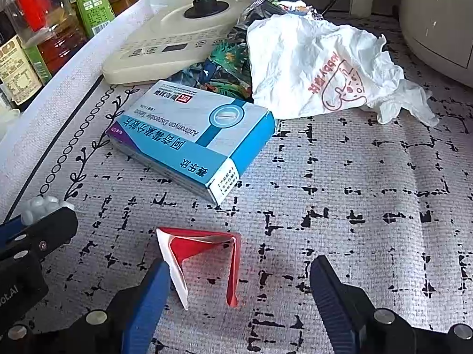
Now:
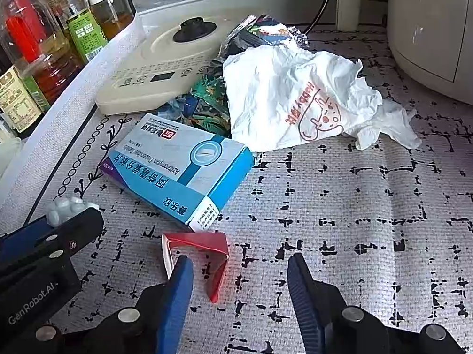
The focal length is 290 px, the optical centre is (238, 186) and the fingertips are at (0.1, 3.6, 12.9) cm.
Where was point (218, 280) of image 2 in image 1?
[239, 250]
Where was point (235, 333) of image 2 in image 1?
[259, 307]
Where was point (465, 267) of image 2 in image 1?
out of view
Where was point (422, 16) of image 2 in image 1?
[437, 4]
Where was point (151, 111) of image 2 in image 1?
[163, 79]
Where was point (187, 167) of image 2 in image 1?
[206, 129]
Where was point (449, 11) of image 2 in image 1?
[464, 0]
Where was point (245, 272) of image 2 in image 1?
[269, 240]
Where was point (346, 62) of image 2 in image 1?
[370, 36]
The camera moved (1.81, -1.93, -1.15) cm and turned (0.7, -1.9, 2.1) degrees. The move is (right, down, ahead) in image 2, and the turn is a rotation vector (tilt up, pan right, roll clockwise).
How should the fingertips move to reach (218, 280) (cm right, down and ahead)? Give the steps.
In image 1: (239, 250)
Lens distortion: small
Without the rotation = (239, 250) rotated by (-0.7, 1.9, -2.1) degrees = (251, 254)
Disparity in x = 251 - 218 = 33 px
Pixels from centre = 251 - 238 = 13 px
Depth = (focal length × move right - pixels from centre × move ahead) / disparity = (290 × 1.81 - 13 × (-1.15)) / 33 = (524.9 - (-14.95)) / 33 = 539.85 / 33 = 16.4 cm
Right of the camera ≈ -1.2 cm
Down from the camera ≈ 5.6 cm
From the fingertips = (right, down, depth) - fingertips = (-1.2, 5.6, 16.4) - (0.1, 3.6, 12.9) = (-1.3, 2.0, 3.5) cm
Is that point where the fingertips would close? no
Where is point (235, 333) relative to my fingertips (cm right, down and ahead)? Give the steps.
In image 1: (259, 307)
Lens distortion: too large to triangulate
Depth ≈ 13.7 cm
Right of the camera ≈ -0.2 cm
Down from the camera ≈ 7.7 cm
From the fingertips = (right, down, depth) - fingertips = (-0.2, 7.7, 13.7) - (0.1, 3.6, 12.9) = (-0.3, 4.1, 0.8) cm
Is that point where the fingertips would close? no
